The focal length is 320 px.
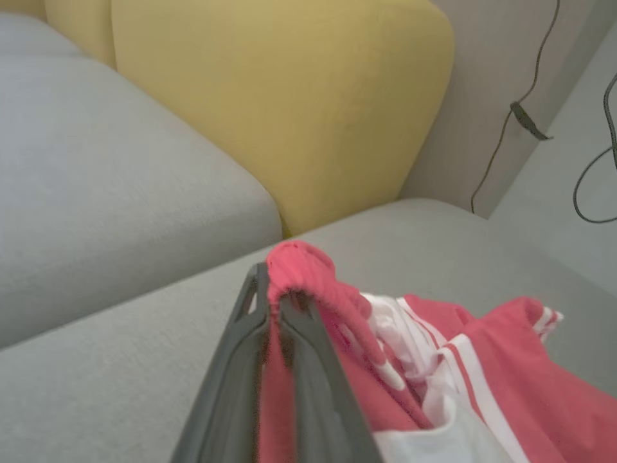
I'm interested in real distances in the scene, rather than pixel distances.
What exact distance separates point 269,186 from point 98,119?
1.224 ft

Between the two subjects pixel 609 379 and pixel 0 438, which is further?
pixel 609 379

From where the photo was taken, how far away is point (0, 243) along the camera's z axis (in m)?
0.320

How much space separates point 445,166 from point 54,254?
73.3 cm

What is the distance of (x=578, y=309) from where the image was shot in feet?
1.437

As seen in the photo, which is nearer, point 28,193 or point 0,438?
point 0,438

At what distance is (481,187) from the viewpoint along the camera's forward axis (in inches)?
27.01

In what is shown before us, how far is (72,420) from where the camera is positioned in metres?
0.188

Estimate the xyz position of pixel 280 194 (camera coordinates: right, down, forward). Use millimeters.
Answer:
(-58, -75, 645)

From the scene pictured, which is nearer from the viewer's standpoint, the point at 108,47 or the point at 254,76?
the point at 254,76

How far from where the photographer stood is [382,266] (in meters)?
0.410

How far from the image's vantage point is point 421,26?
0.508 meters

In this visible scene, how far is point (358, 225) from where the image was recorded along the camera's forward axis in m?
0.506

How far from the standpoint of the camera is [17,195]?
37.6 cm

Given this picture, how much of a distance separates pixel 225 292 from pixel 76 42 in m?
1.683

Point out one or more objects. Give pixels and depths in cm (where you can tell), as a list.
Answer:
- yellow back cushion (279, 97): 57.8 cm
- garment (472, 373)

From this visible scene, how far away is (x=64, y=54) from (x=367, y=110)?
47.16 inches

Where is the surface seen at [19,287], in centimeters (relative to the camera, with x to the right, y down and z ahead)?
(-32.3, 6.2, 30.9)
